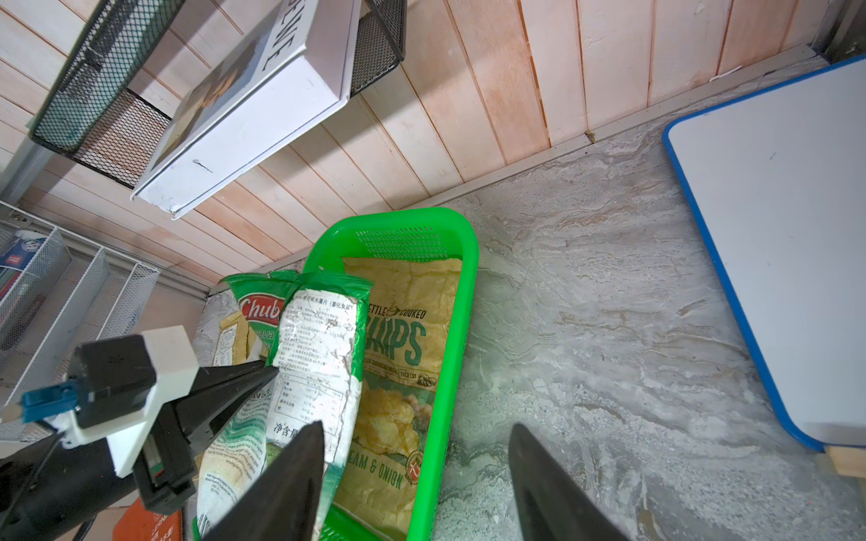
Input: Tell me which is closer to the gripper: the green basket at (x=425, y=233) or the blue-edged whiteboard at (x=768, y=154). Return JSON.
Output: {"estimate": "green basket"}
